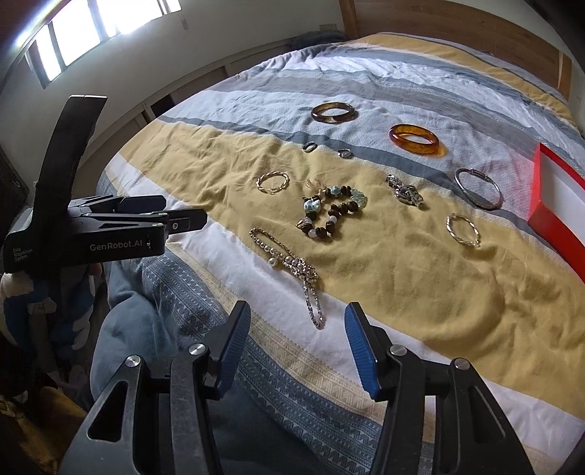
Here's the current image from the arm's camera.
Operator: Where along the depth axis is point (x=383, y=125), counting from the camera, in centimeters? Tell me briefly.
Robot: The depth of point (x=383, y=125) is 29.6 centimeters.
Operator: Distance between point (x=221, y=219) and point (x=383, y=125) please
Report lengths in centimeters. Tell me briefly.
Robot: The estimated distance from point (x=383, y=125) to point (x=221, y=219) is 27.7 centimeters.
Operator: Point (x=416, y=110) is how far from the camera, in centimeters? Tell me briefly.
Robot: Along the camera's viewing axis, point (x=416, y=110) is 31.2 centimeters out.
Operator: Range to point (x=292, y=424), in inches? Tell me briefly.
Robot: The range from the camera to point (x=292, y=424) is 4.6 inches.
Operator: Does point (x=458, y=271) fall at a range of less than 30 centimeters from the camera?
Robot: yes
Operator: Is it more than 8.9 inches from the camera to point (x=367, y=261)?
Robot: no
